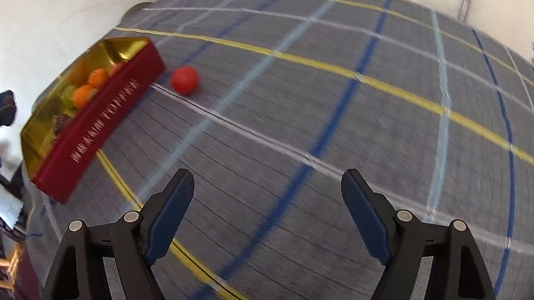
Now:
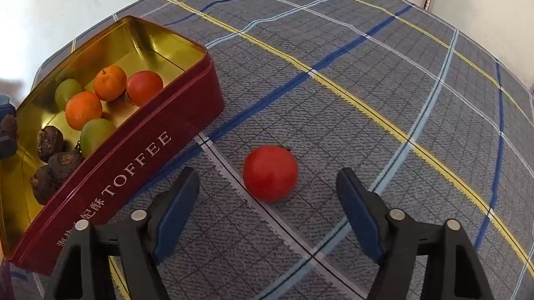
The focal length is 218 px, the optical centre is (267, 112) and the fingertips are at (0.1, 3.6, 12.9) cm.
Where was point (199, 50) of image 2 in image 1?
[148, 41]
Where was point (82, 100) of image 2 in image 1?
[83, 89]
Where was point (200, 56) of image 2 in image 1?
[148, 44]
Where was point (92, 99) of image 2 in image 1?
[89, 87]
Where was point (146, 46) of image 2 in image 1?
[116, 58]
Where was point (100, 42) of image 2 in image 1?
[86, 59]
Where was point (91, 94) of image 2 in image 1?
[88, 85]
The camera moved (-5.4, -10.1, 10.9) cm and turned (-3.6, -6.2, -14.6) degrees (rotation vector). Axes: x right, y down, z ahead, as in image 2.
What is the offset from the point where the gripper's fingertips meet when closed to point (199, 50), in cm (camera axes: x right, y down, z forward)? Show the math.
Match in image 1: (148, 41)
Lens distortion: too large to triangulate
Depth ≈ 14.2 cm
Right of the camera ≈ -4.7 cm
Down from the camera ≈ -4.4 cm
From the fingertips = (right, down, depth) − fingertips = (-4.7, -4.4, 14.2) − (0.1, 3.6, 12.9) = (-4.8, -8.0, 1.3) cm
Would the fingertips close on that exact spot? no
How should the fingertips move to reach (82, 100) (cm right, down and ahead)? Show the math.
Match in image 1: (83, 89)
Lens distortion: too large to triangulate
Depth ≈ 14.2 cm
Right of the camera ≈ -16.5 cm
Down from the camera ≈ -1.1 cm
From the fingertips = (right, down, depth) − fingertips = (-16.5, -1.1, 14.2) − (0.1, 3.6, 12.9) = (-16.6, -4.7, 1.3) cm
Would the fingertips close on that exact spot? no
